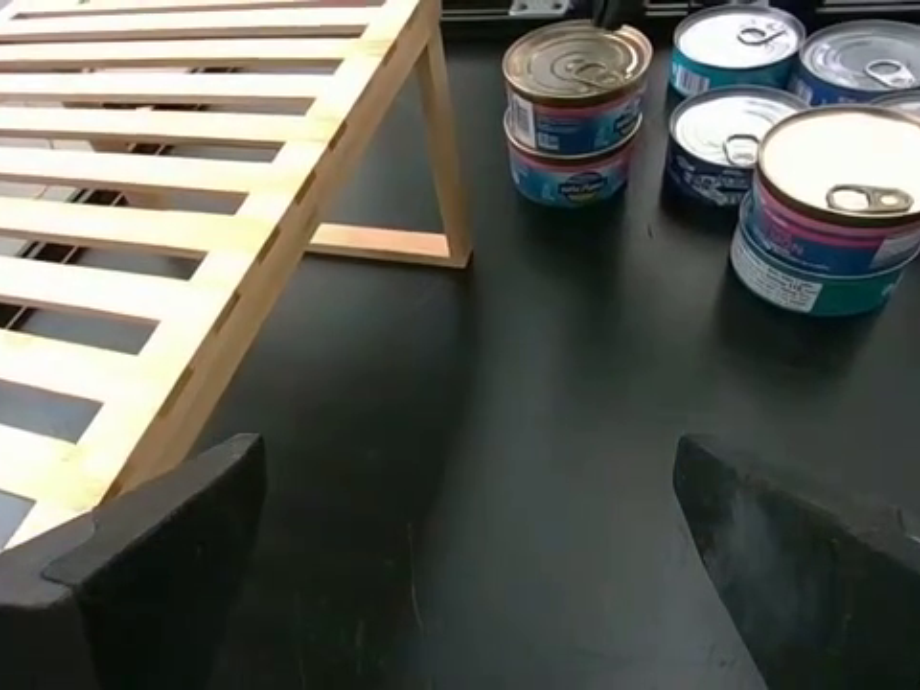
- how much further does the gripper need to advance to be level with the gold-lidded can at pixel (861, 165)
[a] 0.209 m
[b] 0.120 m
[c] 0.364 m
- a
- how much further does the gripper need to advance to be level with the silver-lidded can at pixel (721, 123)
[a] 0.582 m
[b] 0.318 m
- b
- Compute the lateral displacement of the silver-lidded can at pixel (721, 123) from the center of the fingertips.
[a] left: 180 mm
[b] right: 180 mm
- b
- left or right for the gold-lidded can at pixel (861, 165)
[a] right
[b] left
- a
